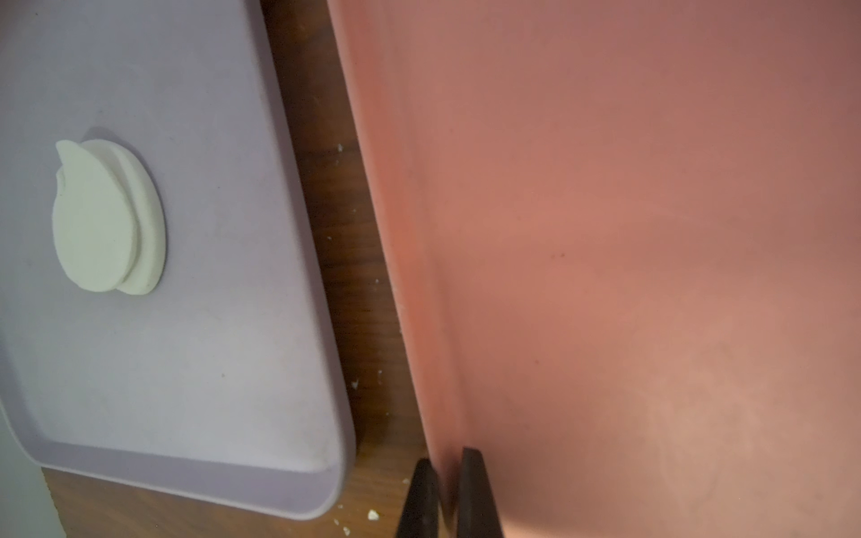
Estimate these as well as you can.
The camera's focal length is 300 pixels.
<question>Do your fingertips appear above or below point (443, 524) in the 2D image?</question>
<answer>above</answer>
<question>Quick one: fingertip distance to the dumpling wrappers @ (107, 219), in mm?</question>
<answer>approximately 160 mm</answer>
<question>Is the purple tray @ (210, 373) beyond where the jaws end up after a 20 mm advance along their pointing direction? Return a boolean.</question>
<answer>true</answer>
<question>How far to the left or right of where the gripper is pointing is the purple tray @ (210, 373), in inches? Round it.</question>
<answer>left: 4 in</answer>
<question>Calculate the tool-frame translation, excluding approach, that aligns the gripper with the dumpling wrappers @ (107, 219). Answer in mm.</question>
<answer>left: 138 mm and up: 51 mm</answer>
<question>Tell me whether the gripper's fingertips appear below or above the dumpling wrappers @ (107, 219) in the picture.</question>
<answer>below</answer>
